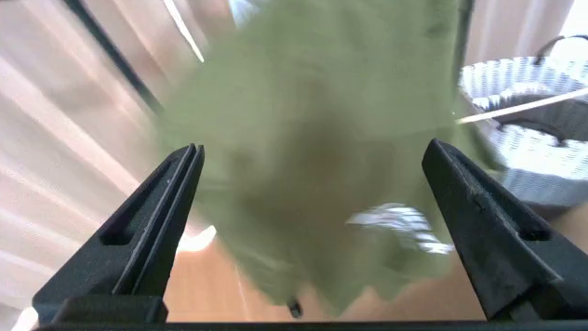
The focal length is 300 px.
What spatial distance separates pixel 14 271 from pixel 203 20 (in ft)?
3.988

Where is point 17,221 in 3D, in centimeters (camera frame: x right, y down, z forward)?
(-92.3, 18.8, 100.5)

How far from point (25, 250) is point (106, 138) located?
2.007 ft

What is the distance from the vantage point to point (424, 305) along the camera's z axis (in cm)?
100.2

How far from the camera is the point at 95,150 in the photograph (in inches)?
36.42

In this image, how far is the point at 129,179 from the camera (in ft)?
3.452

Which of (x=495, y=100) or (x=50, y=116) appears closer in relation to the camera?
(x=50, y=116)

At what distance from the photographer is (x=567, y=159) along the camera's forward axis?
0.783 m

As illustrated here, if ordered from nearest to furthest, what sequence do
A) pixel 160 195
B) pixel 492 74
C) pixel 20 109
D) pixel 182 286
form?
pixel 160 195 → pixel 20 109 → pixel 492 74 → pixel 182 286

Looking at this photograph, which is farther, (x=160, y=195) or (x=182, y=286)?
(x=182, y=286)

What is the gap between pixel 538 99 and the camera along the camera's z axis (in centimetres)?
102.4

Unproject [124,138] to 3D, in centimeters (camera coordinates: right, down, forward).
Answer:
(-52.2, -8.5, 93.2)

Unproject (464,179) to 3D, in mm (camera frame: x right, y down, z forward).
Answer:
(67, 6, 122)

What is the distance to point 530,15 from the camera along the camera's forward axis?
116.5cm

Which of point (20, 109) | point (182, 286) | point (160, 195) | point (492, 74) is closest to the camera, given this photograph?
point (160, 195)

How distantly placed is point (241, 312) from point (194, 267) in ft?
1.057

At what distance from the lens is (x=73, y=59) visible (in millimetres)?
741

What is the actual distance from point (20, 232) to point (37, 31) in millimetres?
749

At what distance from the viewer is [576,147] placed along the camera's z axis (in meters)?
0.749

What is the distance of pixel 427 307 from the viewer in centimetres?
99.5

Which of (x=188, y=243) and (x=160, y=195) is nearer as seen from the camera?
(x=160, y=195)

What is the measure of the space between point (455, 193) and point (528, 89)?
1161 mm

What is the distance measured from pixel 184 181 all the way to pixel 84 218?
1.228 m
